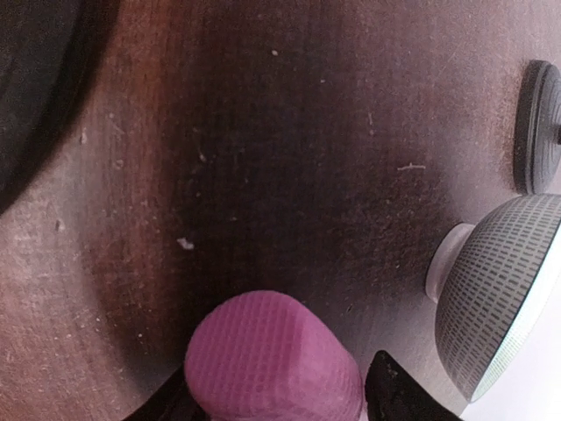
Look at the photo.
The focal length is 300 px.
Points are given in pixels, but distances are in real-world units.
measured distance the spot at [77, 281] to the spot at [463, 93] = 6.5 inches
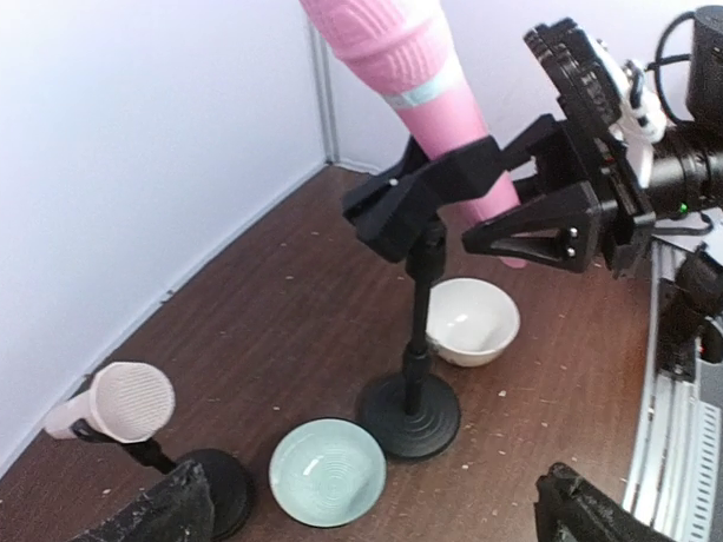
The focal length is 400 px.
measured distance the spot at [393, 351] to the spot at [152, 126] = 19.0 inches
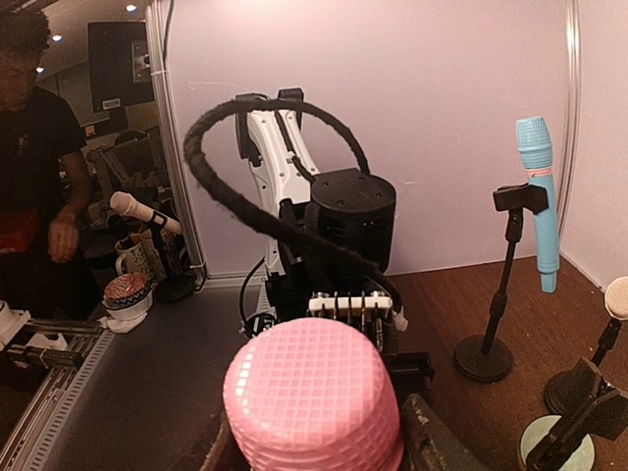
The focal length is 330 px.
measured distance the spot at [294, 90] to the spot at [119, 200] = 17.1 inches
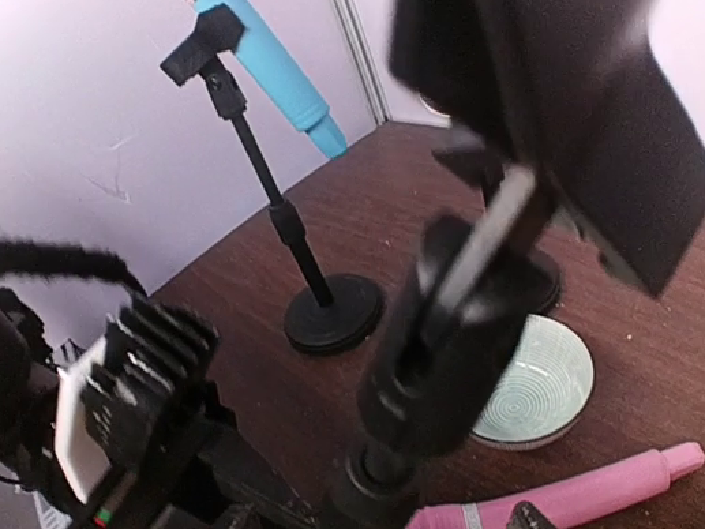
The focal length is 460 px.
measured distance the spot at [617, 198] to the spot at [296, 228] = 14.8 inches
